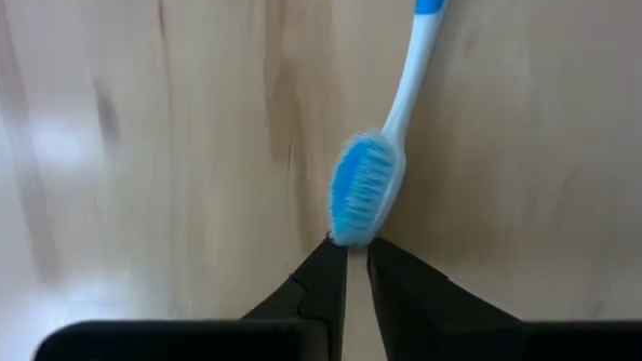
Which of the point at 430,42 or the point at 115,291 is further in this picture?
the point at 115,291

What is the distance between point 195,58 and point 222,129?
0.02 meters

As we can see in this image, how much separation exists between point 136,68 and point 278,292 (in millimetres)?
93

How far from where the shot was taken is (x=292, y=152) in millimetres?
109

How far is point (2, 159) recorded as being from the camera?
0.14m

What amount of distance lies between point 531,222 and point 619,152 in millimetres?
28

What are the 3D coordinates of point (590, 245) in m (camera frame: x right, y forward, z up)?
(0.074, 0.093, -0.018)

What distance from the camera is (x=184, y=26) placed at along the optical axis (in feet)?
0.36

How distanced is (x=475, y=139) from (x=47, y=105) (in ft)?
0.48

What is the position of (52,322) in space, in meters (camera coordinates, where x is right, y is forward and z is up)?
(-0.109, 0.141, -0.058)

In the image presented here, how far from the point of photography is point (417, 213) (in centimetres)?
10.3

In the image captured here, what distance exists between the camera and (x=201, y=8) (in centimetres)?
10.9

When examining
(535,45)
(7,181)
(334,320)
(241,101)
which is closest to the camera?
(334,320)

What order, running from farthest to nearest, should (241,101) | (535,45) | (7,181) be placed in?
(7,181)
(241,101)
(535,45)

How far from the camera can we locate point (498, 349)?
3.9cm

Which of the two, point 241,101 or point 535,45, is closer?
point 535,45

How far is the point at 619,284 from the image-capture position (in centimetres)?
9.3

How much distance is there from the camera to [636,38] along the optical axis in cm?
8.5

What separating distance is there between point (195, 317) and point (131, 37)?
9.8 centimetres

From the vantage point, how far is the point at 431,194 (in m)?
0.10

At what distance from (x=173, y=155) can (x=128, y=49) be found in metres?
0.04

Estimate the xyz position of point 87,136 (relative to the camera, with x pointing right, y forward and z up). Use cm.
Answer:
(-8.3, 12.5, 1.6)
